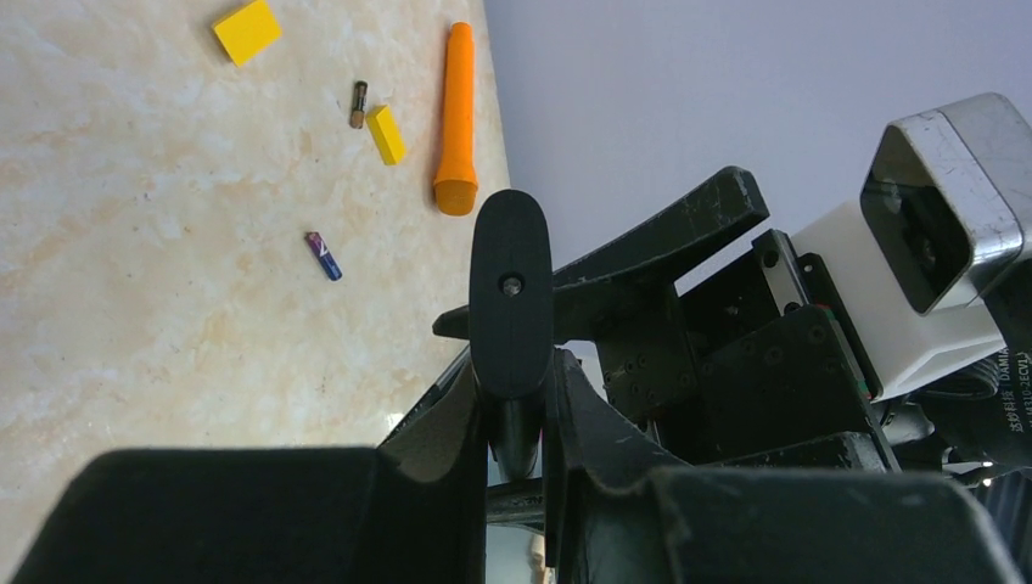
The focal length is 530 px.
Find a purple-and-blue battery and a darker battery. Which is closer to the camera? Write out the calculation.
Purple-and-blue battery: pixel (321, 256), depth ≈ 41.4 cm
Darker battery: pixel (358, 105), depth ≈ 46.0 cm
Comparison: 41.4 < 46.0
Answer: purple-and-blue battery
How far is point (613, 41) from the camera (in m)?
0.749
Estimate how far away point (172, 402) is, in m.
0.303
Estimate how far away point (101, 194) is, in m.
0.269
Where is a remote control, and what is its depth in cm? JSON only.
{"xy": [511, 280], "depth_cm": 9.7}
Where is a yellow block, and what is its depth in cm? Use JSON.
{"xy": [387, 133], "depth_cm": 49.1}
